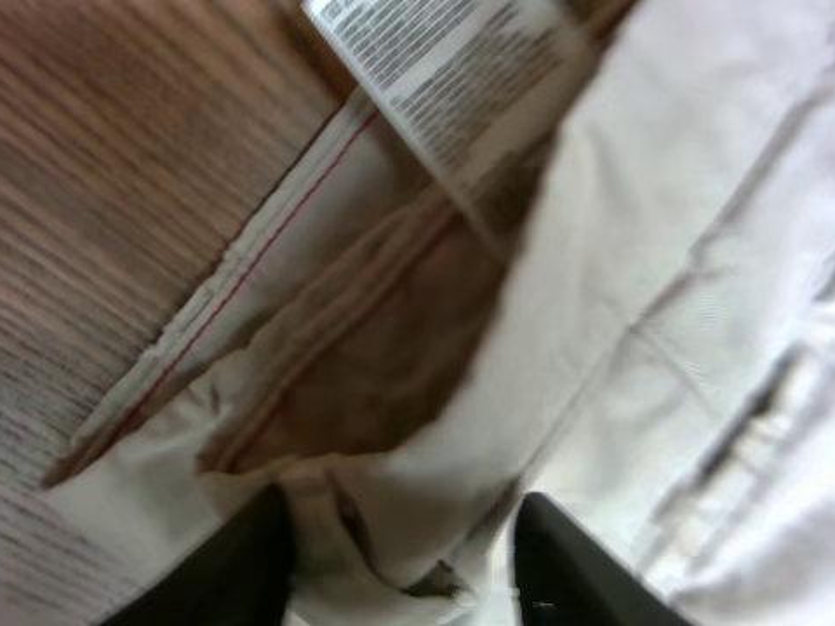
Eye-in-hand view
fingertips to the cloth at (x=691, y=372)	9.1cm.
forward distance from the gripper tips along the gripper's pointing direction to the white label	6.0cm.
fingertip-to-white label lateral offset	Right by 1.4cm.
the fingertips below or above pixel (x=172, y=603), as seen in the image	Above.
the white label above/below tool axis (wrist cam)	Up by 6.7cm.
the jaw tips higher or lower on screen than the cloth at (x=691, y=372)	Lower.
